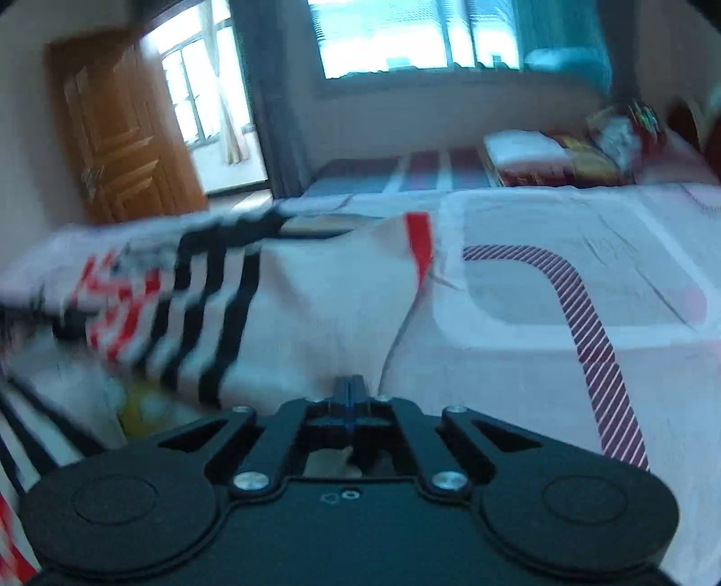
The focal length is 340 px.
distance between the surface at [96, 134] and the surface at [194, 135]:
224 centimeters.
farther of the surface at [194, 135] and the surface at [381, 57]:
The surface at [194, 135].
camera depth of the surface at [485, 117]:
148 centimeters.
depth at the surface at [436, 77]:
142 centimeters.
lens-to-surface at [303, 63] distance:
149 centimeters.
